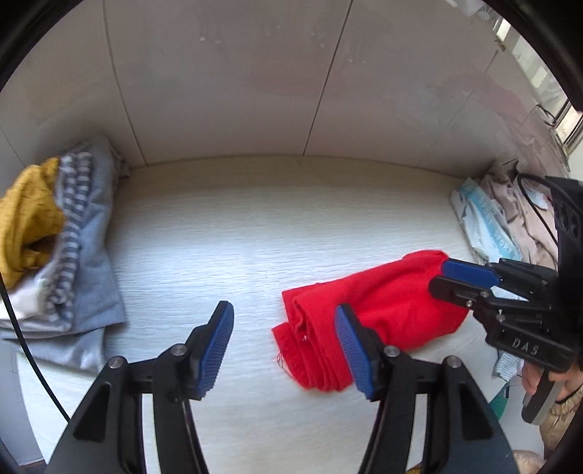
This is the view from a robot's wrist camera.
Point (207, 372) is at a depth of 69 mm.
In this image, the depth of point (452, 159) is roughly 289 mm.
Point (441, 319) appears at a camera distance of 162 mm.
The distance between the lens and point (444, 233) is 264 mm.
